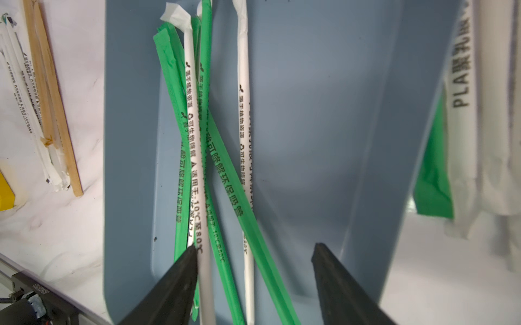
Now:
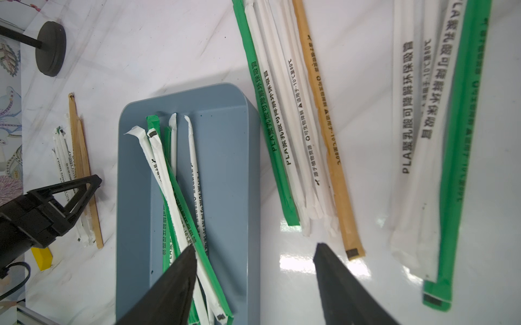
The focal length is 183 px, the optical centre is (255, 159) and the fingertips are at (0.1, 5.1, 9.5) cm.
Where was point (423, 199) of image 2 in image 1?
out of view
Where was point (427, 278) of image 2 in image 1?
out of view
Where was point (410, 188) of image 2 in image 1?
out of view
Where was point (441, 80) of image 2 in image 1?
out of view
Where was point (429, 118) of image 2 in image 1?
out of view
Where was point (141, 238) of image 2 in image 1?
[142, 193]
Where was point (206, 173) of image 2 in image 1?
[262, 107]
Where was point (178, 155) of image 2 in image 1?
[213, 70]
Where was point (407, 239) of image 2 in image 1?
out of view
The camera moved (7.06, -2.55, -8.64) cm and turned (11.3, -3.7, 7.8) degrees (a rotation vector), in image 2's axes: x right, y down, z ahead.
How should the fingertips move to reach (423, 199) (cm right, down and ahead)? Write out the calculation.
In image 1: out of view, so can't triangulate
Depth by eye ≈ 12.8 cm
Right of the camera = (x − centre x) × depth / focal length = (423 − 255) × 12.8 / 183 = 11.8 cm
Down from the camera = (y − centre y) × depth / focal length = (199 − 159) × 12.8 / 183 = 2.8 cm
Offset = (right, down, depth) − fingertips = (11.8, 2.8, 12.8) − (0.1, 5.1, 9.5) = (11.7, -2.3, 3.3) cm
Between the fingers? no
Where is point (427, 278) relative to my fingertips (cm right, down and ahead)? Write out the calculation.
In image 1: out of view, so can't triangulate
Depth by eye ≈ 12.7 cm
Right of the camera ≈ 12.0 cm
Down from the camera ≈ 7.8 cm
Offset = (right, down, depth) − fingertips = (12.0, 7.8, 12.7) − (0.1, 5.1, 9.5) = (11.9, 2.7, 3.2) cm
Between the fingers? no
